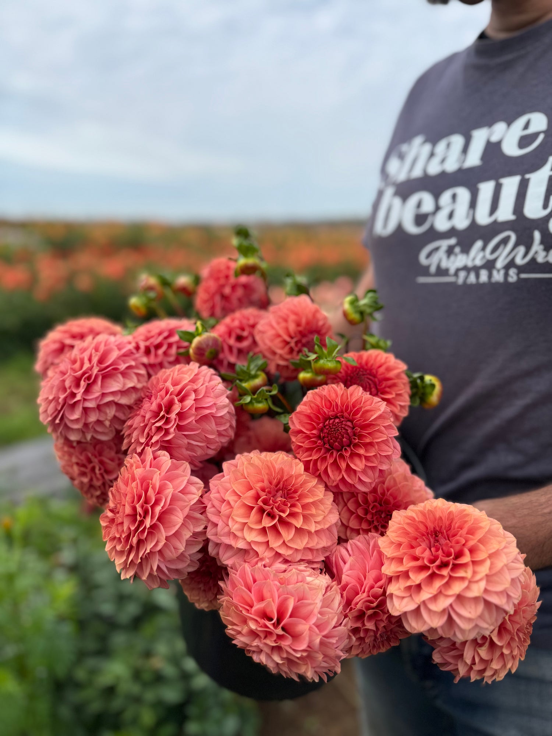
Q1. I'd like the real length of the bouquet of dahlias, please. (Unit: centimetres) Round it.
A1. 43 cm.

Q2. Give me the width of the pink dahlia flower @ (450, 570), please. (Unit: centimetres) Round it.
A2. 10 cm.

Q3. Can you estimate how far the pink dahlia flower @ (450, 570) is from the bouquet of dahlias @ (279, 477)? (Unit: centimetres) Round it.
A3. 14 cm.

